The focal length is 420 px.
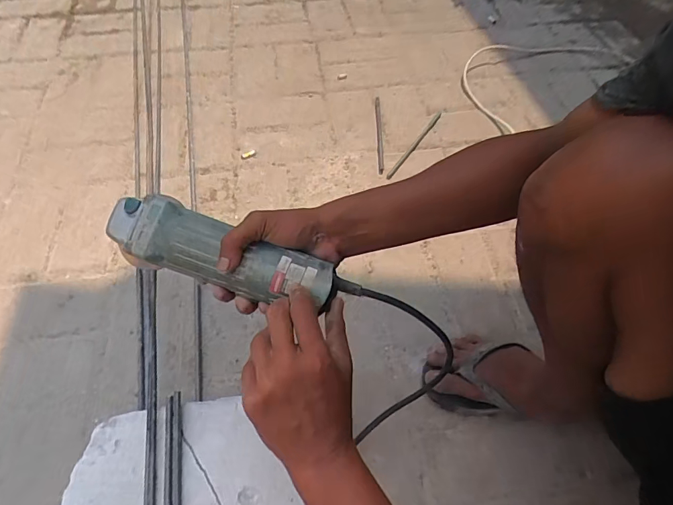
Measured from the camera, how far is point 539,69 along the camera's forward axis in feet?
3.692

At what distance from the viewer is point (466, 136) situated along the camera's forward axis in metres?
0.933

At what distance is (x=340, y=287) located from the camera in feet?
1.305

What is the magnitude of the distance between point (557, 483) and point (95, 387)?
64.7 centimetres

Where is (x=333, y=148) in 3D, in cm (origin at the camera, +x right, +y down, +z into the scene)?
(-0.7, -22.0, 88.6)

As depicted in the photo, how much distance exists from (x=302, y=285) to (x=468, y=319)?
39.5cm

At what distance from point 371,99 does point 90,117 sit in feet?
2.092

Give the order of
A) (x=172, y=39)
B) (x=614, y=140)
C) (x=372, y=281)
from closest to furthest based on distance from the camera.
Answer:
1. (x=614, y=140)
2. (x=372, y=281)
3. (x=172, y=39)

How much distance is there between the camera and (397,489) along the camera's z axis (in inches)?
21.22

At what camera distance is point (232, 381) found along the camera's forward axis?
611mm

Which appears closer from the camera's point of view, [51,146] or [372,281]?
[372,281]

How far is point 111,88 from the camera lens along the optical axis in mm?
1002

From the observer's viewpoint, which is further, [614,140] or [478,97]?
[478,97]

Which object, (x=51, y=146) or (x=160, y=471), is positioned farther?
(x=51, y=146)

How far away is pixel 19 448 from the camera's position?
0.555 metres

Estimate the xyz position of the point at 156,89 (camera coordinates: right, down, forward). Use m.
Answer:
(-0.422, -0.380, 0.980)

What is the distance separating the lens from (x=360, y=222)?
415 mm

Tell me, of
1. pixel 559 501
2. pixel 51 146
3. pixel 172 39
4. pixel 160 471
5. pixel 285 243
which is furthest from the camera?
pixel 172 39

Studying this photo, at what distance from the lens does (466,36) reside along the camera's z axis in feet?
3.904

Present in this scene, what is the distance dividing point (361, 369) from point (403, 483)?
0.158 meters

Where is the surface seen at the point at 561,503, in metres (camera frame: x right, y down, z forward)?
(0.290, 0.323, 0.541)

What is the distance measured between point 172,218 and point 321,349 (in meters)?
0.195

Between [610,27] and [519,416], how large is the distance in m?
1.286
